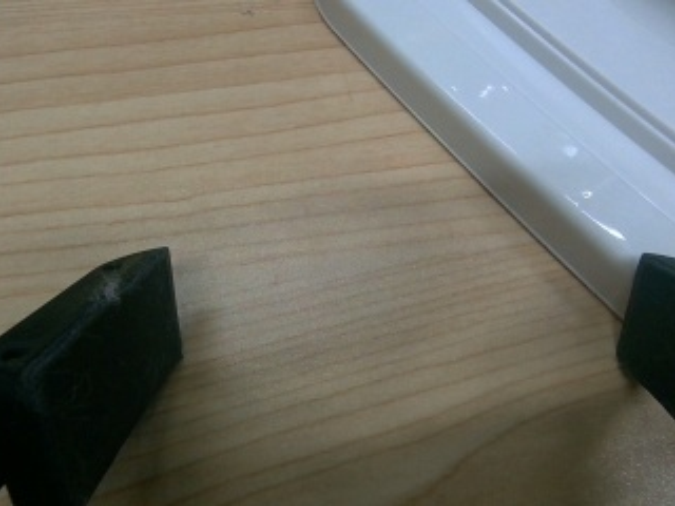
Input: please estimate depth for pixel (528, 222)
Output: 108 mm
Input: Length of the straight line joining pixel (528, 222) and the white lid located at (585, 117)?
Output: 28 mm
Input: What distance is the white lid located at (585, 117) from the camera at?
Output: 106 mm
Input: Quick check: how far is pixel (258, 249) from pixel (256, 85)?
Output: 51 mm
